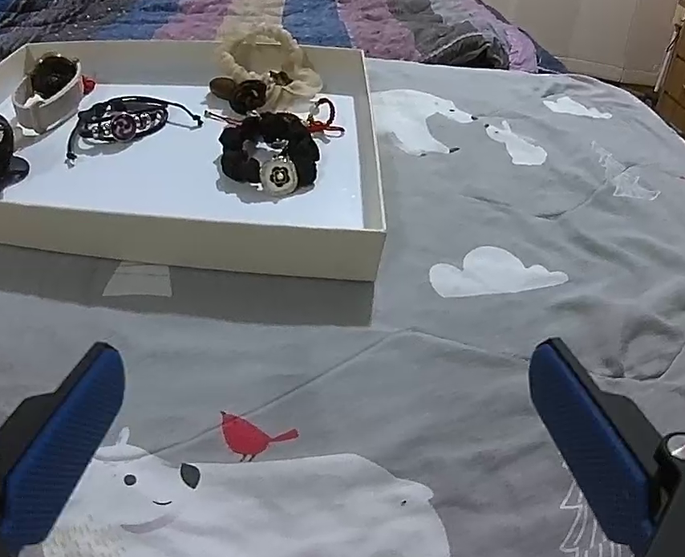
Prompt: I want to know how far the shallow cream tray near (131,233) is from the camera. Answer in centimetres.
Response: The shallow cream tray near (131,233) sits about 22.9 cm away.

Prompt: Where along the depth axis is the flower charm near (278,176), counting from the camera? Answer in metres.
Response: Roughly 0.291 m.

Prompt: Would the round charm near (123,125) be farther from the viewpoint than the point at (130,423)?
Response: Yes

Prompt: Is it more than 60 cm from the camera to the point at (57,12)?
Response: Yes

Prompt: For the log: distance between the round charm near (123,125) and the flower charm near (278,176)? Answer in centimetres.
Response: About 12.6 cm, straight-line.

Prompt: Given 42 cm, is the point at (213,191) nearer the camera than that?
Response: Yes

